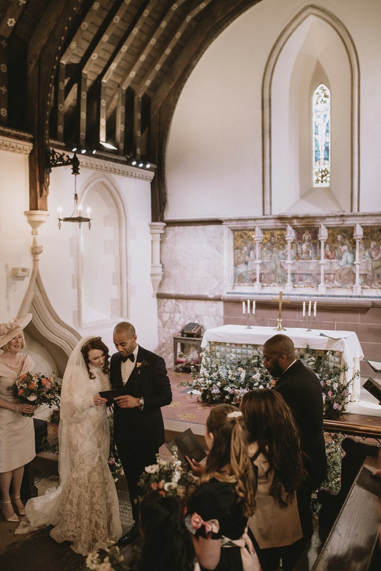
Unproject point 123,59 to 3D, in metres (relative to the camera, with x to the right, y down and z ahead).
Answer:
(-1.10, -3.69, 8.46)

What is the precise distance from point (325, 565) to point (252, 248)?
24.6 feet

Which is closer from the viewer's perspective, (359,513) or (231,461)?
(231,461)

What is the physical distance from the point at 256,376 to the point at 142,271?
12.6 ft

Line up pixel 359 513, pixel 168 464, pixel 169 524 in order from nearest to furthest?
1. pixel 169 524
2. pixel 168 464
3. pixel 359 513

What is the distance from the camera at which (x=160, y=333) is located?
10203 millimetres

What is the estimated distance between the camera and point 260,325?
937cm

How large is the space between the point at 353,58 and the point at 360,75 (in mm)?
291

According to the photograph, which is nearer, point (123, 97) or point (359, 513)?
point (359, 513)

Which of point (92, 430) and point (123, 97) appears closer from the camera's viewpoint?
point (92, 430)

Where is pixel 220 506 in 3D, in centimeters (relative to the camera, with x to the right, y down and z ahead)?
(12, 89, 209)

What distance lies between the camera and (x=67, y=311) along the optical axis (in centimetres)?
791

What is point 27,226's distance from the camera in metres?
7.12

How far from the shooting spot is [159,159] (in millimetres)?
9898

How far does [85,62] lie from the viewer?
7.90 metres

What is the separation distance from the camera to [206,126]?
9.64 meters

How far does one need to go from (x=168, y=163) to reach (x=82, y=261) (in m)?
2.92

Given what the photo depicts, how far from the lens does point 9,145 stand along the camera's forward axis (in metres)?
6.78

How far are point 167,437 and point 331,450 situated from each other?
70.9 inches

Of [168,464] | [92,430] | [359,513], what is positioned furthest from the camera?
[92,430]

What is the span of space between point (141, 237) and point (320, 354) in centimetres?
410

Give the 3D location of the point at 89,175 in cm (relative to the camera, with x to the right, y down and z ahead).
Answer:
(-165, -180, 848)

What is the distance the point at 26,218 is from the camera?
710cm
